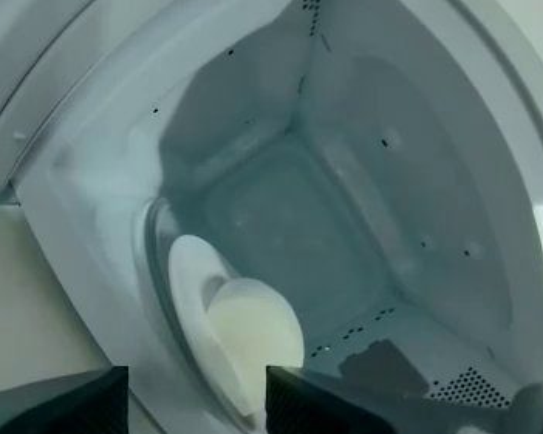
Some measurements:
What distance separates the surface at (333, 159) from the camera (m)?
0.303 m
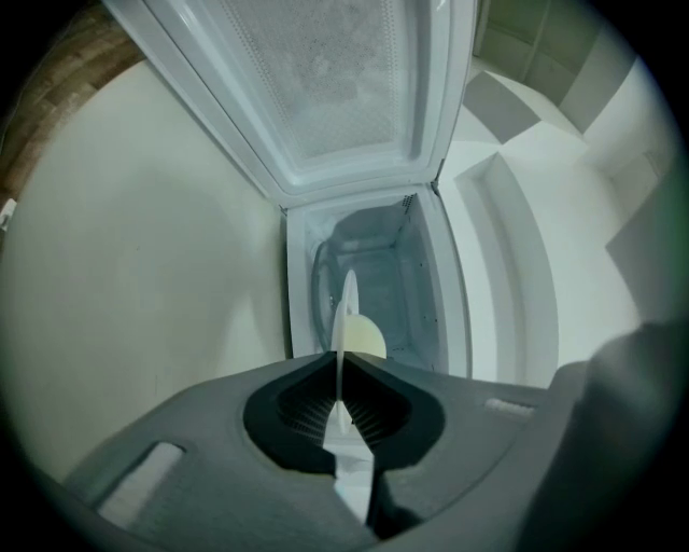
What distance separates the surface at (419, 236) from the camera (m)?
0.255 m
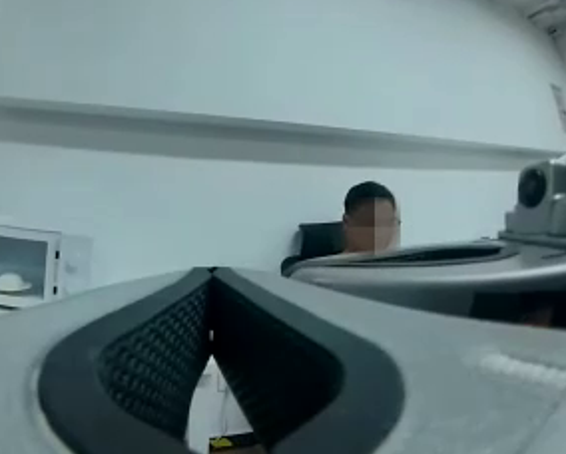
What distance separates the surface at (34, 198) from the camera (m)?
0.960 m
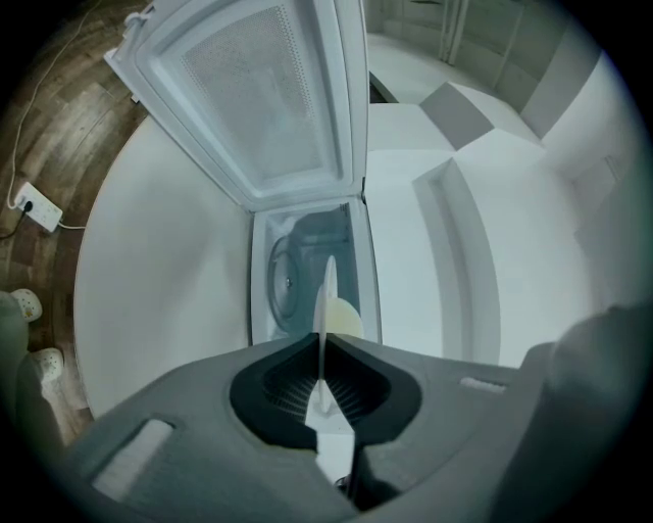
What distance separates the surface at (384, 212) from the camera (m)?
0.636 m
